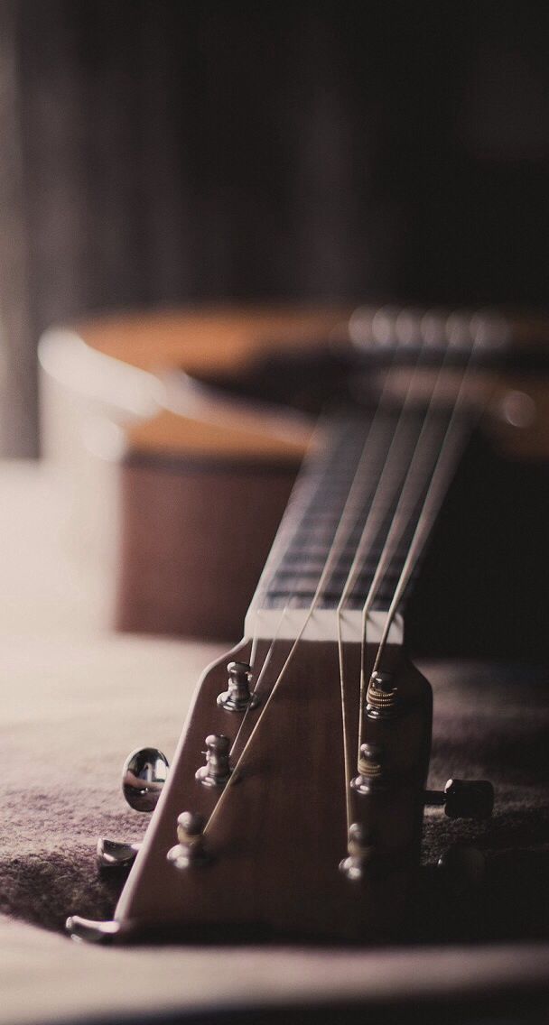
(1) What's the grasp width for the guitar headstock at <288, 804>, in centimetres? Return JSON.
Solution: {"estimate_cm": 8.8}
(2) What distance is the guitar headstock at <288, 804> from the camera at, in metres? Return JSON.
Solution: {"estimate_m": 0.485}
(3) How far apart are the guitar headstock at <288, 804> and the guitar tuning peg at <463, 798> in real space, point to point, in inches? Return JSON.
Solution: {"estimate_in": 2.6}
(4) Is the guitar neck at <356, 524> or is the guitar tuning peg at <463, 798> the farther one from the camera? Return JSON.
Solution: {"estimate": "guitar neck"}
